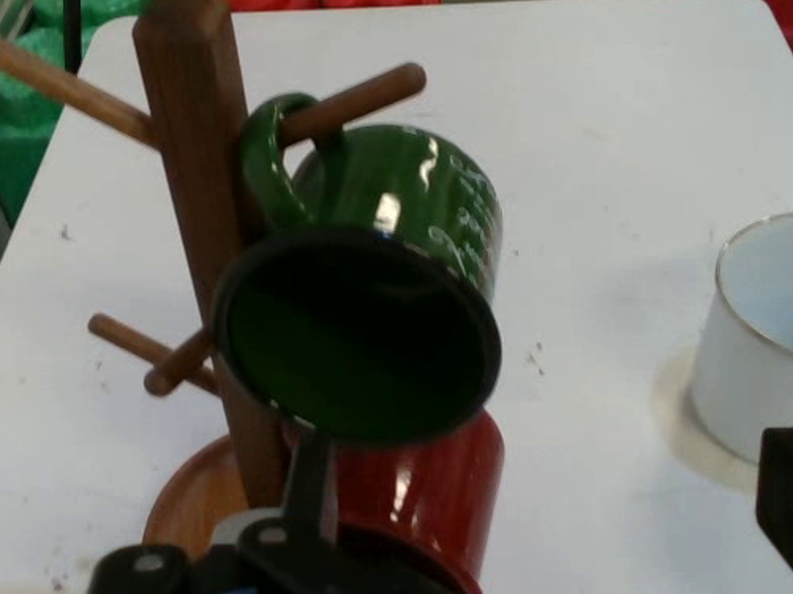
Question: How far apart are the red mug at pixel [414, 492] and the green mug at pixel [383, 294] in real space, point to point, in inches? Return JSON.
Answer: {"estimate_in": 3.1}

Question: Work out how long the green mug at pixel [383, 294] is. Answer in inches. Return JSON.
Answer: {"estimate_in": 4.1}

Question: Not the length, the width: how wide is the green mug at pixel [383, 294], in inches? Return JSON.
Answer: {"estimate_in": 2.9}

